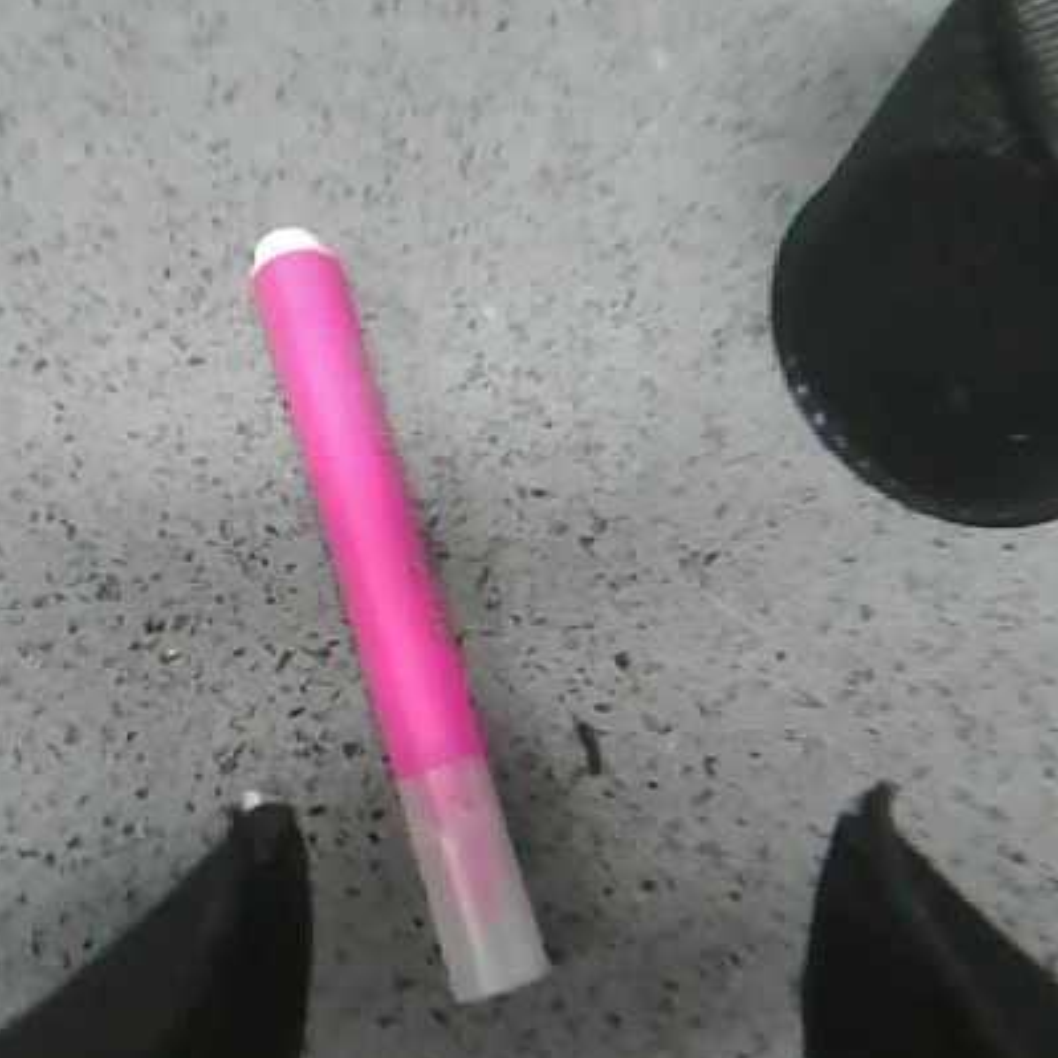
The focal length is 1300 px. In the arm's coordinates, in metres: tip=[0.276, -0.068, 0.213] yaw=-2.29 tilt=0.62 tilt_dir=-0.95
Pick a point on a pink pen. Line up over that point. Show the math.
Pink pen: at (409, 661)
Where the gripper would land: (454, 882)
Error right in the image ≈ -0.010 m
Error up in the image ≈ 0.034 m
Image right, in the arm's axes = (cos(yaw), sin(yaw)) = (cos(-2.29), sin(-2.29)) = (-0.659, -0.752)
Image up, in the arm's axes = (-sin(yaw), cos(yaw)) = (0.752, -0.659)
Move = error right × image right + error up × image up = -0.010 × (-0.659, -0.752) + 0.034 × (0.752, -0.659) = (0.032, -0.015) m
Goal = tip + move = (0.276, -0.068) + (0.032, -0.015) = (0.308, -0.083) m
Length of the move = √(0.032² + (-0.015)²) = 0.035 m
Lined up before moving (within 0.02 m)? 0.035 ≥ 0.02, so no
